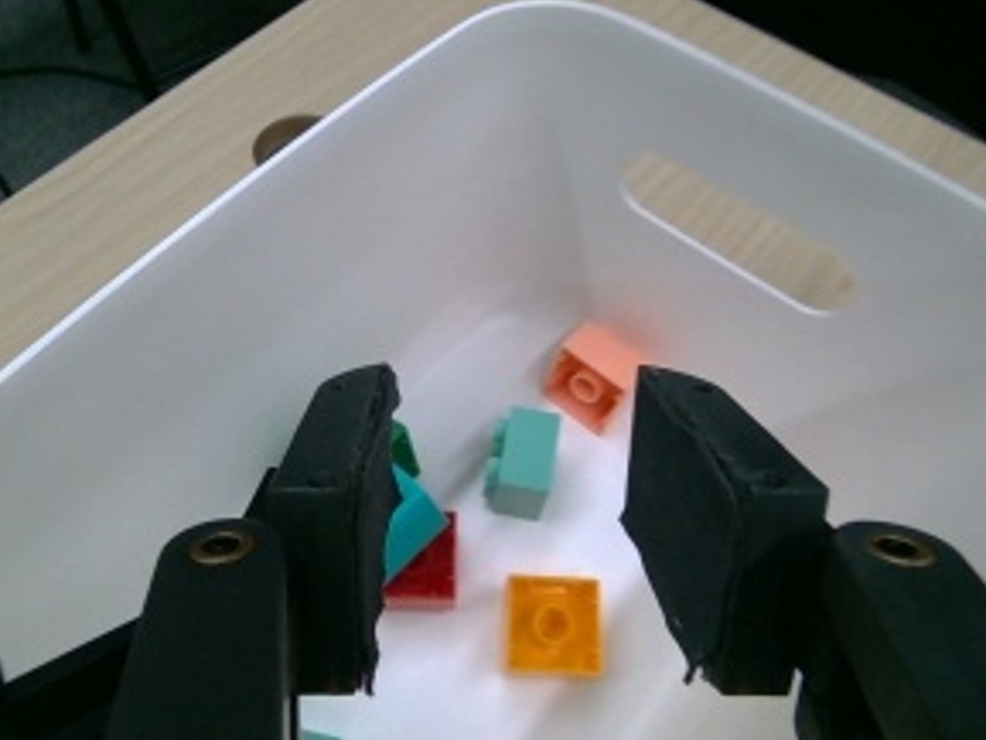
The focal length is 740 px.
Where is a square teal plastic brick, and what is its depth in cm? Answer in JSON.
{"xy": [523, 451], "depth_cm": 26.7}
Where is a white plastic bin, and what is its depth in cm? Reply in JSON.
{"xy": [438, 233], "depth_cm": 26.2}
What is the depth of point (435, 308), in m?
0.297
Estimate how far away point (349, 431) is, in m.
0.088
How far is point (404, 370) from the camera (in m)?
0.305
